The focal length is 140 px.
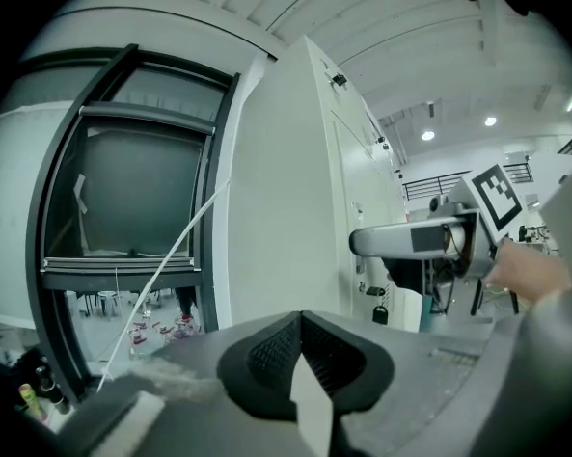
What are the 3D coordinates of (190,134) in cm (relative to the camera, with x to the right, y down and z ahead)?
(-56.5, -55.6, 70.5)

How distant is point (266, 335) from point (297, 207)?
0.172m

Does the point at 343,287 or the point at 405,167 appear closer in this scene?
the point at 343,287

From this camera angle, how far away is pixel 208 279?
64.4 cm

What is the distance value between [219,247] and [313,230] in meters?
0.495

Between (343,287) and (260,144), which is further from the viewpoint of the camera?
(260,144)

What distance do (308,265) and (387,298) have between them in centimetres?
27.7

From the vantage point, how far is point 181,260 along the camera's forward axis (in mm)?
618

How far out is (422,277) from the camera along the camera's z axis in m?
0.129

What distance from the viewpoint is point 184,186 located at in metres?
0.693

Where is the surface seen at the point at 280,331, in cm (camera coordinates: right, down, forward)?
(-0.4, 6.2, 7.6)

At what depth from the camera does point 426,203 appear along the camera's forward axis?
4.371 metres

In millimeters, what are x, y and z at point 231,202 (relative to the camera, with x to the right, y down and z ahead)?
(-177, -85, 464)

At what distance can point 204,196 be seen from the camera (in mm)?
694

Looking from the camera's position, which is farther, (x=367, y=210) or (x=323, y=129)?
(x=367, y=210)

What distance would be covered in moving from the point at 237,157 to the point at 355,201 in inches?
17.37

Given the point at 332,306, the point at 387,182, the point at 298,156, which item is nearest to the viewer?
the point at 332,306

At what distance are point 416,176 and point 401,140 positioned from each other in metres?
1.752

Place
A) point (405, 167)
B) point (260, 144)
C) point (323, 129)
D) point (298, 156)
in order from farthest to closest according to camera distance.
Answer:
point (405, 167) > point (260, 144) > point (298, 156) > point (323, 129)

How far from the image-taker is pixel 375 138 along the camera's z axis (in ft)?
1.467

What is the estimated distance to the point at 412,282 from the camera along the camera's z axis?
137 mm

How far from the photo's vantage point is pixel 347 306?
157mm

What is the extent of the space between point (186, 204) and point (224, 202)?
0.326 m
